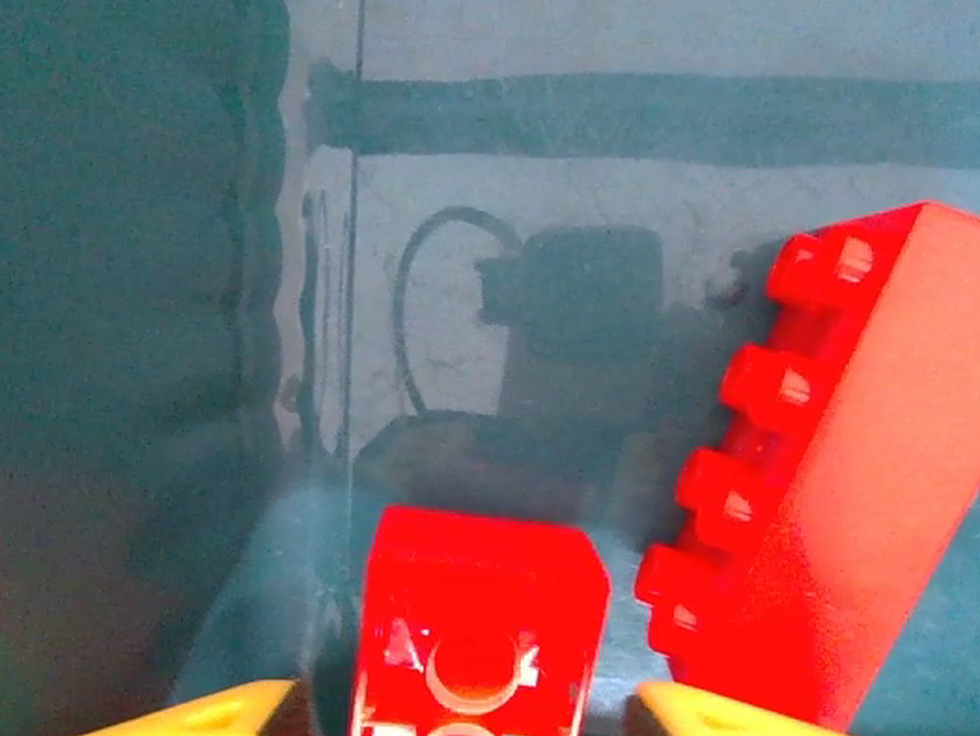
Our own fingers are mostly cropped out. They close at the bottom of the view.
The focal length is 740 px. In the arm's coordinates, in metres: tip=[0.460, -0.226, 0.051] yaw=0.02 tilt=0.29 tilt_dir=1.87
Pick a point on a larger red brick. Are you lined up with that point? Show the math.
Larger red brick: at (839, 481)
Spot straight below the gripper: (467, 704)
Offset right in the picture ~ 0.044 m
Offset up in the picture ~ 0.031 m
Picture right, in the arm's axes = (cos(yaw), sin(yaw)) = (cos(0.02), sin(0.02)) = (1.000, 0.020)
Picture up, in the arm's axes = (-sin(yaw), cos(yaw)) = (-0.020, 1.000)
Move = offset right * picture right + offset up * picture up = 0.044 * (1.000, 0.020) + 0.031 * (-0.020, 1.000) = (0.043, 0.032) m
Target = tip + move = (0.460, -0.226) + (0.043, 0.032) = (0.503, -0.194) m
Length of the move = sqrt(0.043**2 + 0.032**2) = 0.054 m
Lined up (within 0.02 m)? 0.054 >= 0.02, so no
